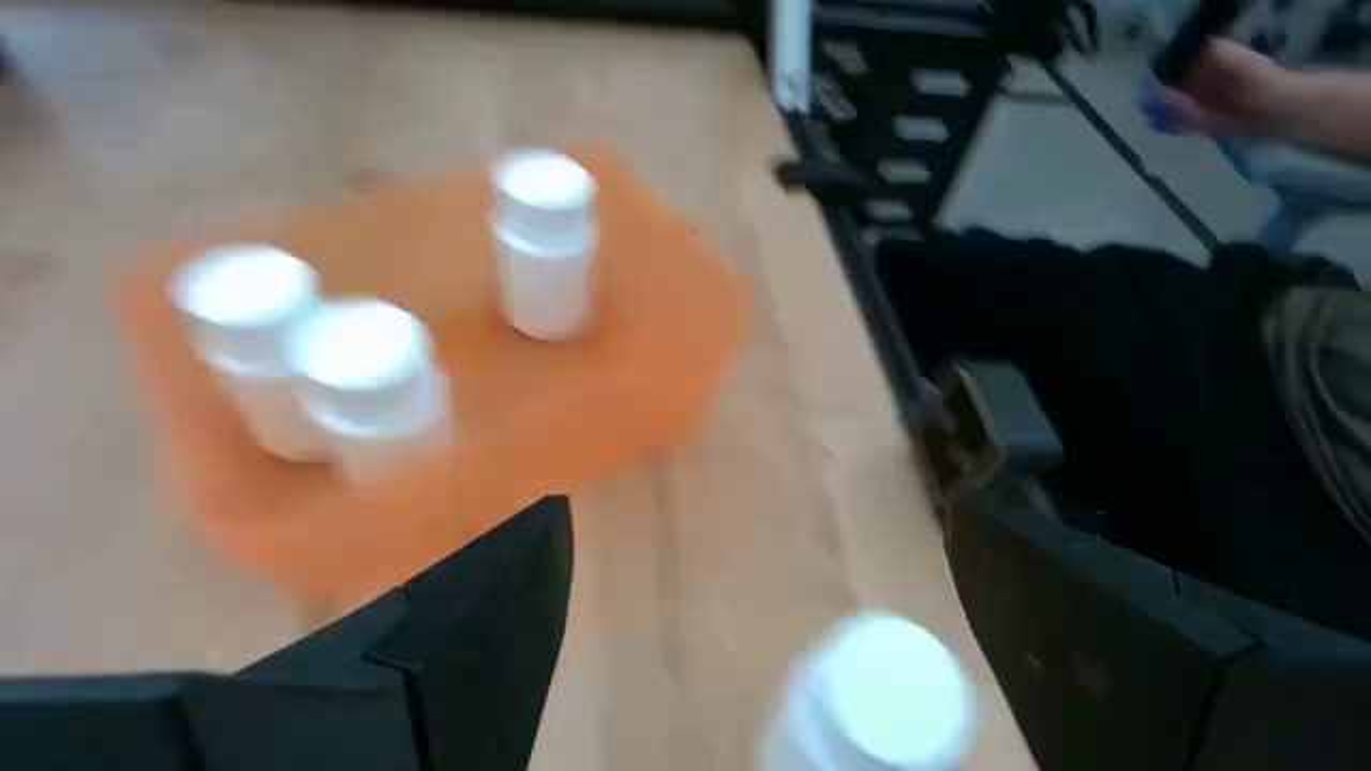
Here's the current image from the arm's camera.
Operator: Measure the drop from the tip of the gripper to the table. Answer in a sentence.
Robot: I'd estimate 0.131 m.
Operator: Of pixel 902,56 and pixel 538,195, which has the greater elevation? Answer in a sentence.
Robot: It's pixel 538,195.
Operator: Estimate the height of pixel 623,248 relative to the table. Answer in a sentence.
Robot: Its height is 0.039 m.
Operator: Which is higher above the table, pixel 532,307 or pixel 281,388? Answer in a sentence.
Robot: It's pixel 281,388.
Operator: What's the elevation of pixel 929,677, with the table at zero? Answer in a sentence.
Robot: Its height is 0.067 m.
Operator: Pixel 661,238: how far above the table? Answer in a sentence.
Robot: Its height is 0.054 m.
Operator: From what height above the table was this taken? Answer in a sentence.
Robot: The camera is at 0.226 m.
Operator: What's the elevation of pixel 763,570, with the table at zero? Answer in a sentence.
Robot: It's 0.000 m up.
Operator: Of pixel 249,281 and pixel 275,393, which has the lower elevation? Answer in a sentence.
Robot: Pixel 275,393 is lower.
